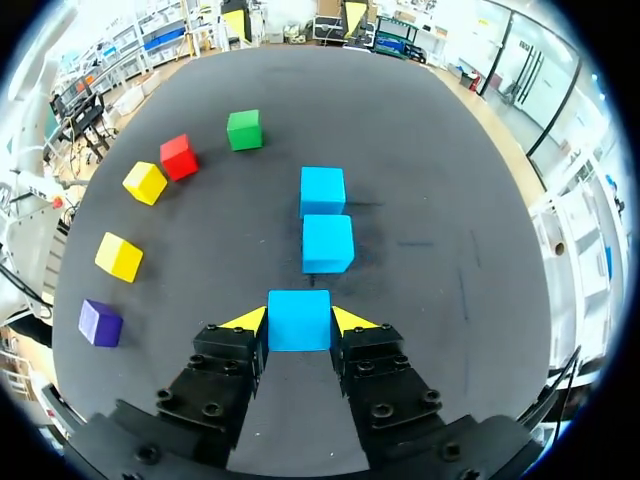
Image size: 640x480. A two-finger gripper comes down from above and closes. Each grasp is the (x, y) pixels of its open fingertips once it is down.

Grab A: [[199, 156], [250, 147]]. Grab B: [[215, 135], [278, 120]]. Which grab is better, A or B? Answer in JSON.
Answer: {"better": "B", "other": "finger_hits_object"}

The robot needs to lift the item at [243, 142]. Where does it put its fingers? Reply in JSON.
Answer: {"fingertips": [[222, 139], [273, 132]]}

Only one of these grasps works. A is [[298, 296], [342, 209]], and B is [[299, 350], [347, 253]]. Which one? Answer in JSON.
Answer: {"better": "A", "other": "finger_hits_object"}

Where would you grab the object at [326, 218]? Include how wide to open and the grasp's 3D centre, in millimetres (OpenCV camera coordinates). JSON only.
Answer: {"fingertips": [[286, 250], [360, 251]], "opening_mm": 52, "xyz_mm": [13, 13, 146]}

